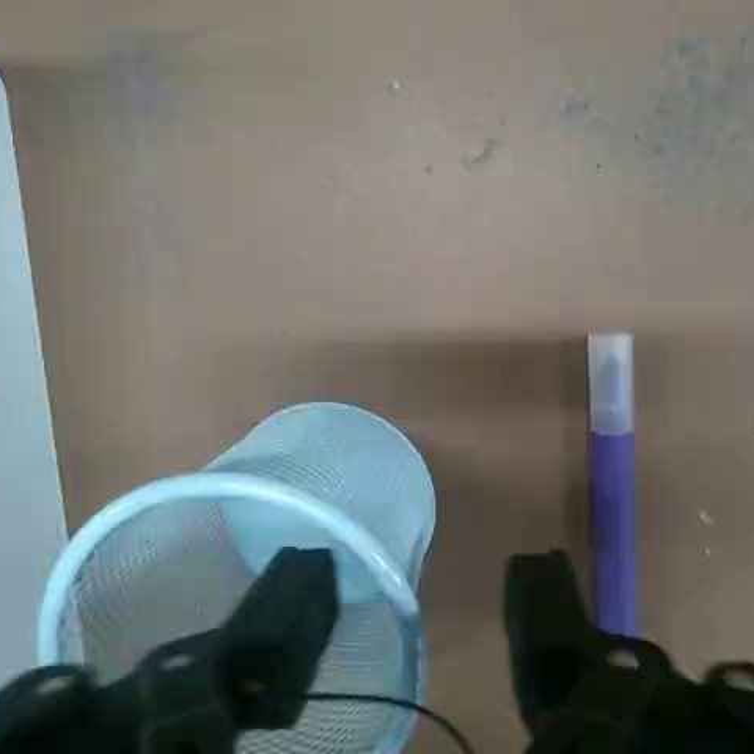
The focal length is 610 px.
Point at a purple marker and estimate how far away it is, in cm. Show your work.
Position in the image: (611, 503)
Endpoints: (589, 485), (634, 484)
Size in pixels = sqrt((634 - 589)^2 + (485 - 484)^2) = 45 px
Actual size: about 1.6 cm
Distance from the camera = focal length * actual size / size in pixels = 610 * 1.6 / 45 = 21.7 cm
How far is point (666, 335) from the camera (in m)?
0.220
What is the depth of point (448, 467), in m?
0.230
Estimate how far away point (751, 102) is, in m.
0.206
